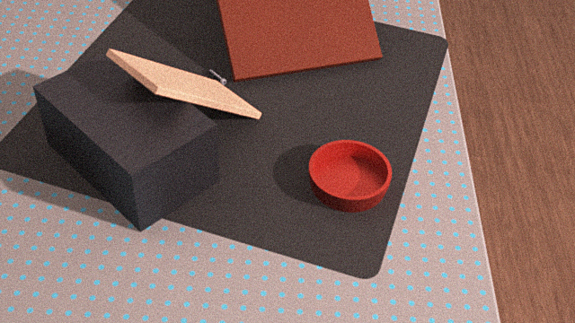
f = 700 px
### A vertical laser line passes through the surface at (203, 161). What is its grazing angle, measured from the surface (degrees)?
0

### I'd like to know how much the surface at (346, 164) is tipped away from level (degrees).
0

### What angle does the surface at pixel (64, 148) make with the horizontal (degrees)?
90

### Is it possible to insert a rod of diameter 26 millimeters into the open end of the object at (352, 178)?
yep

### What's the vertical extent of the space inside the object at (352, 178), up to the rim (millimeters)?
11

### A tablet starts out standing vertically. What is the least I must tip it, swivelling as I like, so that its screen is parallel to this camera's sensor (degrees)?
45

